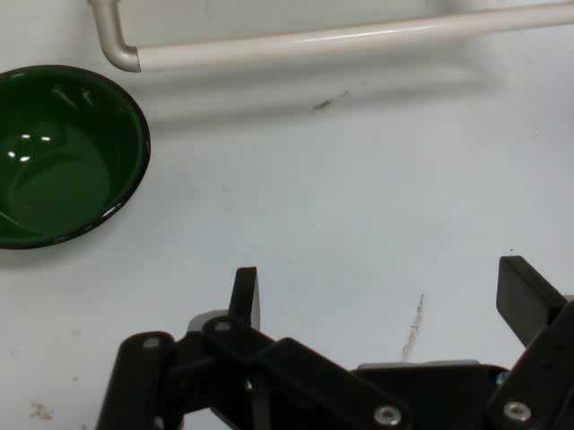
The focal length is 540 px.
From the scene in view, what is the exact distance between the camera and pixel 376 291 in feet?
1.287

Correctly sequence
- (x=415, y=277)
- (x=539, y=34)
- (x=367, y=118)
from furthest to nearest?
(x=539, y=34) > (x=367, y=118) > (x=415, y=277)

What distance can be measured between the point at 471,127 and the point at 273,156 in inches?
6.96

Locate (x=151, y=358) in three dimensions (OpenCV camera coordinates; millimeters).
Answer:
(-30, 32, 119)

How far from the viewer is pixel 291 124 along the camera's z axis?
45.9 centimetres

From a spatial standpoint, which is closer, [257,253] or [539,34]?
[257,253]

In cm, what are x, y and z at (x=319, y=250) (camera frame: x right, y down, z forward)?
(2.4, 2.7, 40.4)

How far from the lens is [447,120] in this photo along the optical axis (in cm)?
47.7

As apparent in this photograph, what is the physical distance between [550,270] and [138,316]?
0.998 feet

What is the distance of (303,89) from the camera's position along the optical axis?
479mm

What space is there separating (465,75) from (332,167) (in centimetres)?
16.8

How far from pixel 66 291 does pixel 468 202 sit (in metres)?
0.309

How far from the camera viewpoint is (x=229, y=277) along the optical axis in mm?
387

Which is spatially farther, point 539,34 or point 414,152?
point 539,34

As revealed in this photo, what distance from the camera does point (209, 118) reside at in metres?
0.454

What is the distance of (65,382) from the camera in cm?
34.3

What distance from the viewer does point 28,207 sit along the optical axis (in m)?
0.398
